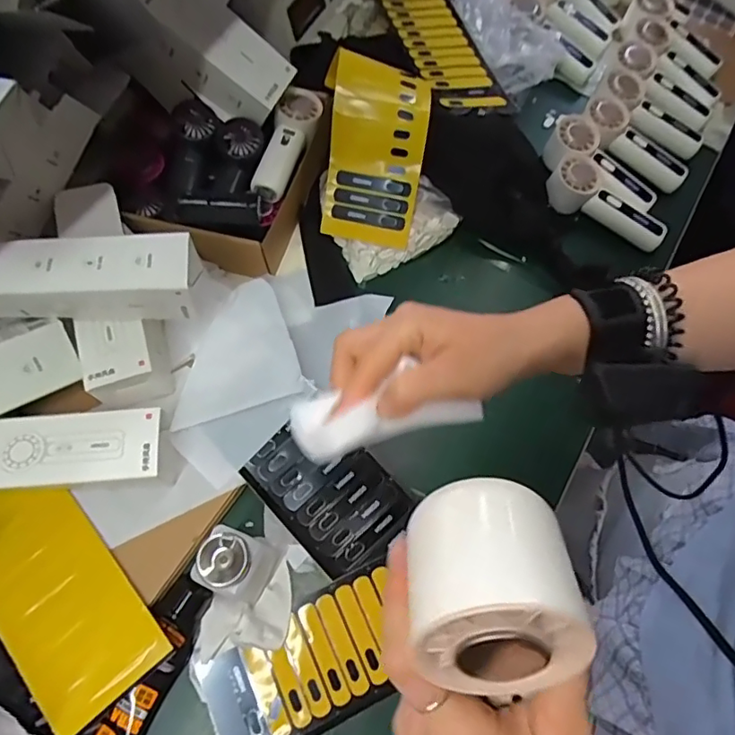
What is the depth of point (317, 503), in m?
0.552
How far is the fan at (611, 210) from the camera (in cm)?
68.5
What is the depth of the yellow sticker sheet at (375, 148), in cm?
64.5
